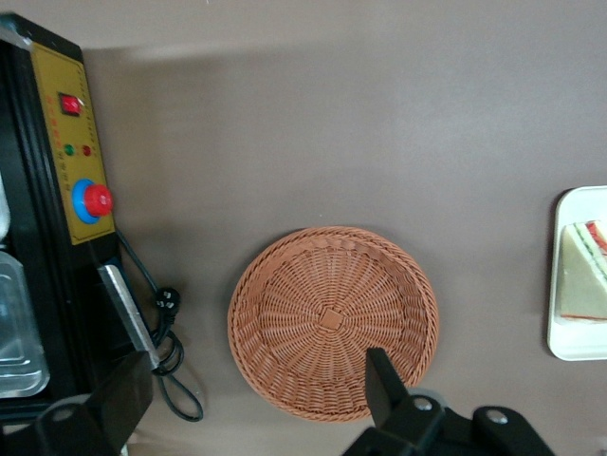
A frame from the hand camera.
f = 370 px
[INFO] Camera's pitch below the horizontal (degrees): 80
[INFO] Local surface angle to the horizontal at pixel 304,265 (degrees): 1
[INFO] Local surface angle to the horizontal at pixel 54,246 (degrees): 31
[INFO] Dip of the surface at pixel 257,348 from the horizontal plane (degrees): 54
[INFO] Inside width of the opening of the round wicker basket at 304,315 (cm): 27
